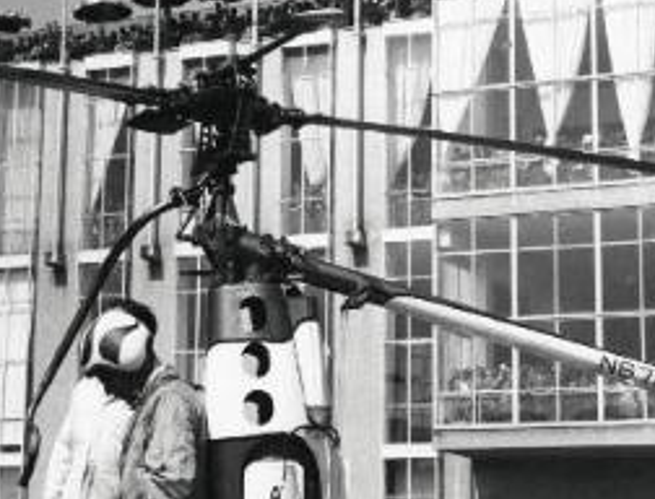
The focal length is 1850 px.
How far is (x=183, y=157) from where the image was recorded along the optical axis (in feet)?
155

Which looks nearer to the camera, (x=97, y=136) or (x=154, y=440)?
(x=154, y=440)

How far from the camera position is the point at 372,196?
45340mm

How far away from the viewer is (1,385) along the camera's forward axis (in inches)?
1891

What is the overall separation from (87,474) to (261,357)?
2040mm

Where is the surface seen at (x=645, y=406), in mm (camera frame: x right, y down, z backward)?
(6169, 3052, -36487)

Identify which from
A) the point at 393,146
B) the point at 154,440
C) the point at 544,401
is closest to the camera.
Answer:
the point at 154,440

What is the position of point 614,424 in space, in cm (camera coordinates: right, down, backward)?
(559, 342, -3664)

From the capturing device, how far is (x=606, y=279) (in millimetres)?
38967

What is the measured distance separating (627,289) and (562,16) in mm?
5873

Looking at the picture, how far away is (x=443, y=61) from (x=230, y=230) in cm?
3186

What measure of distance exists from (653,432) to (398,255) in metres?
10.1

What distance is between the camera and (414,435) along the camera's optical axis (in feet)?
143

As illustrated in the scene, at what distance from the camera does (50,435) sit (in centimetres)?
4761

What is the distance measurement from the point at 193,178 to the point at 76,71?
1605 inches

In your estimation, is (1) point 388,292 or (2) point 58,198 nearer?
(1) point 388,292

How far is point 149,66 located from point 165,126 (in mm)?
38705

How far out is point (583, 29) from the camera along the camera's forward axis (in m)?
38.9

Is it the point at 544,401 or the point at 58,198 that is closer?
the point at 544,401

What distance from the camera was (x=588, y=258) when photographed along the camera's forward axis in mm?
38526

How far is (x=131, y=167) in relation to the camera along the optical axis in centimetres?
4769

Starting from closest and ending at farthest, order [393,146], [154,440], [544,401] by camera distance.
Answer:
[154,440] → [544,401] → [393,146]

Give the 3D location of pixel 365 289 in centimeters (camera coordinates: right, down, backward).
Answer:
(19, 20, -943)
